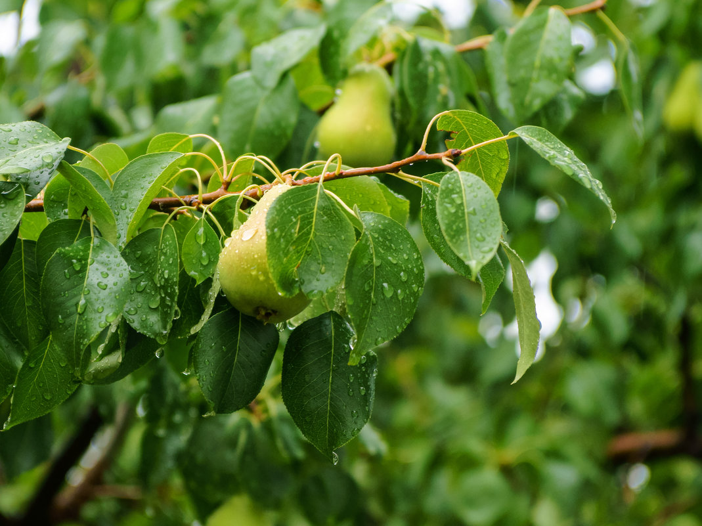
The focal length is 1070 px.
The width of the pear near (255, 268) is 4 cm.
Measured across, the leaf near (382, 282) comes to 4 cm.
The segment joining the pear near (255, 268) and the branch near (253, 194) has a length of 7 cm.
The true length of the leaf near (382, 282), not its pixel size, is 7 cm.
In terms of distance to the camera, between the branch near (253, 194) and the leaf near (382, 282) the larger belongs to the branch.
